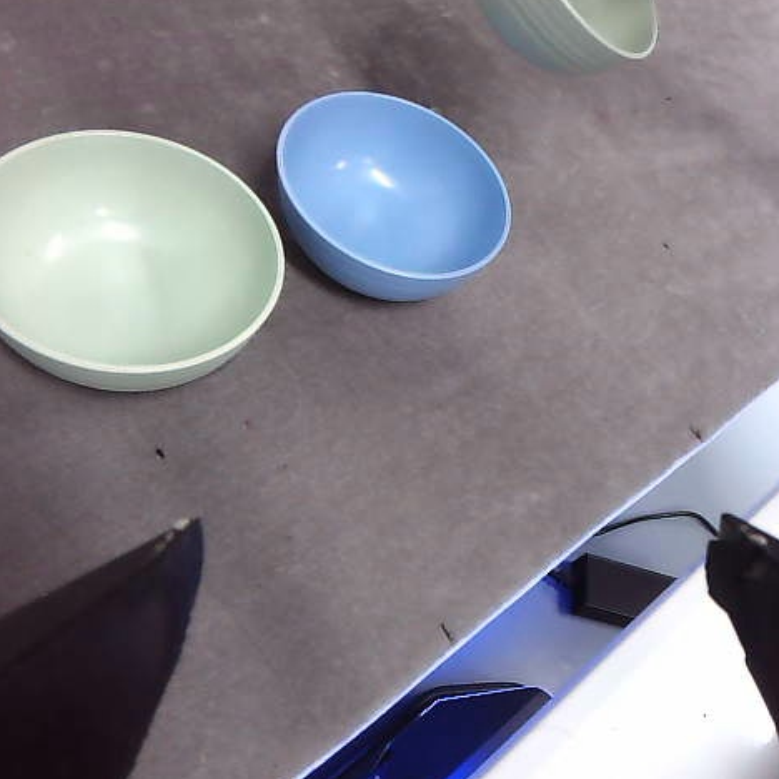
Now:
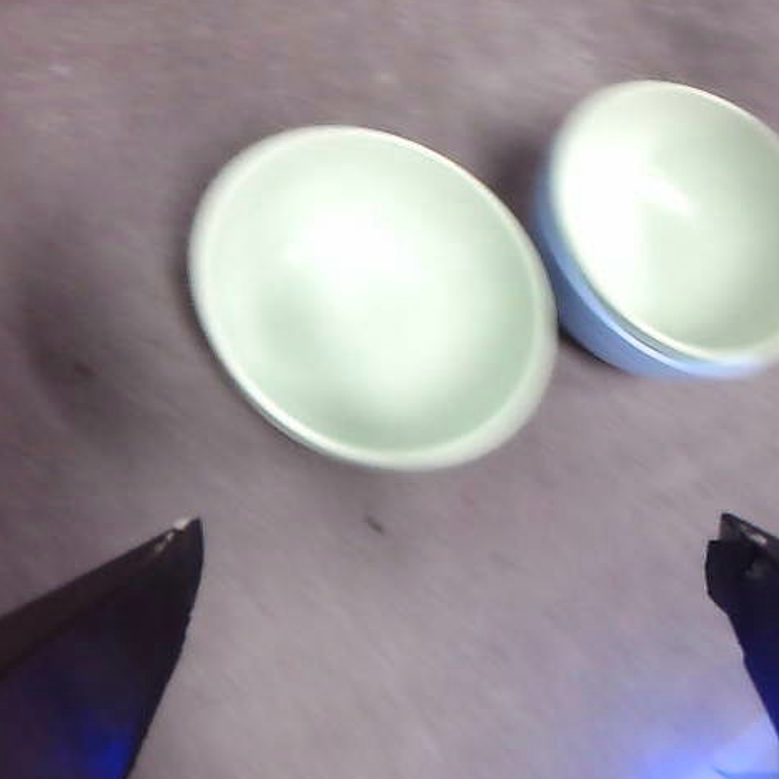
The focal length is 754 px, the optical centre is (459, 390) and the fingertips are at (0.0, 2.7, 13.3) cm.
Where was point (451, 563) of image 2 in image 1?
[235, 474]
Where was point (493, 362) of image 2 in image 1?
[247, 296]
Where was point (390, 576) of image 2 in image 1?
[177, 491]
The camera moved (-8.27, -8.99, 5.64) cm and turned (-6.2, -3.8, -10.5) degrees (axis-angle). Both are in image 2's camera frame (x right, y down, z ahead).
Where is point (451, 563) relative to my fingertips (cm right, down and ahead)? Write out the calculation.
In image 1: (235, 474)
Lens distortion: small
Corrected for the turn = (235, 474) rotated by (6.2, 3.8, 10.5) degrees = (285, 355)
Shift in y = 355 - 563 = -208 px
Pixels from centre = 355 - 390 = -35 px
Depth = (focal length * move down - pixels from centre * move ahead) / shift = (754 * (-8.99) - (-35) * 5.64) / (-208) = (-6778.46 - (-197.4)) / (-208) = -6581.06 / (-208) = 31.6 cm
Right of the camera = (x - centre x) * depth / focal length = (451 - 459) * 31.6 / 754 = -0.3 cm
Down from the camera = (y - centre y) * depth / focal length = (563 - 390) * 31.6 / 754 = 7.3 cm
From the fingertips = (right, down, depth) - fingertips = (-0.3, 7.3, 31.6) - (0.0, 2.7, 13.3) = (-0.3, 4.6, 18.3) cm
Between the fingers? no
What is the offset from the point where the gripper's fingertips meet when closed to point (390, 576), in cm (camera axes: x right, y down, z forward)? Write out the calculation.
In image 1: (177, 491)
Lens distortion: small
Corrected for the turn = (177, 491) rotated by (6.2, 3.8, 10.5) degrees = (228, 361)
Shift in y = 361 - 576 = -215 px
Pixels from centre = 361 - 390 = -29 px
Depth = (focal length * move down - pixels from centre * move ahead) / shift = (754 * (-8.99) - (-29) * 5.64) / (-215) = (-6778.46 - (-163.56)) / (-215) = -6614.9 / (-215) = 30.8 cm
Right of the camera = (x - centre x) * depth / focal length = (390 - 459) * 30.8 / 754 = -2.8 cm
Down from the camera = (y - centre y) * depth / focal length = (576 - 390) * 30.8 / 754 = 7.6 cm
From the fingertips = (right, down, depth) - fingertips = (-2.8, 7.6, 30.8) - (0.0, 2.7, 13.3) = (-2.8, 4.9, 17.5) cm
Between the fingers? no
